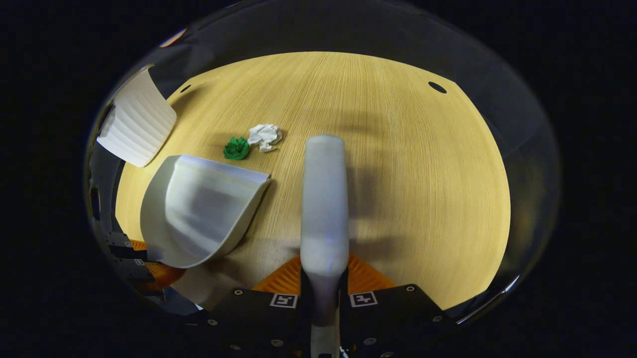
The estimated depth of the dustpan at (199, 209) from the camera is 168 mm.
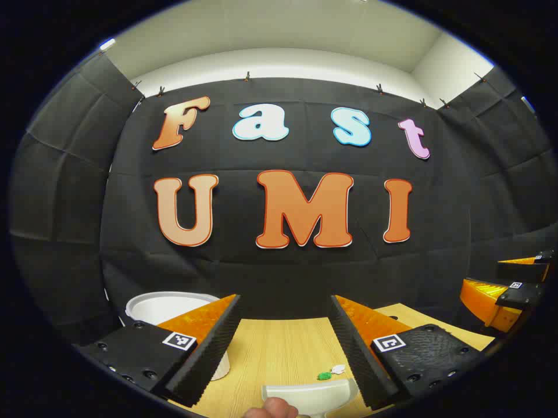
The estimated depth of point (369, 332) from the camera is 67 mm.
